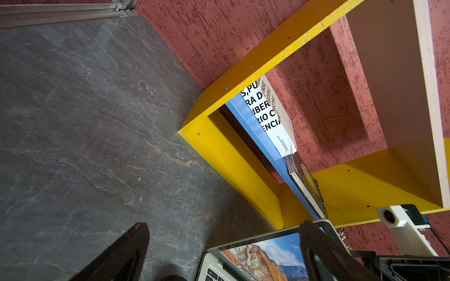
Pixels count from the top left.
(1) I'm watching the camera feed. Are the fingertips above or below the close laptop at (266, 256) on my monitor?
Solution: In the photo, the fingertips are above the close laptop at (266, 256).
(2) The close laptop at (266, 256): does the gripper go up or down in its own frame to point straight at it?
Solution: It's down.
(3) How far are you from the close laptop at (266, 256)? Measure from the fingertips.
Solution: It measures 21.2 cm.
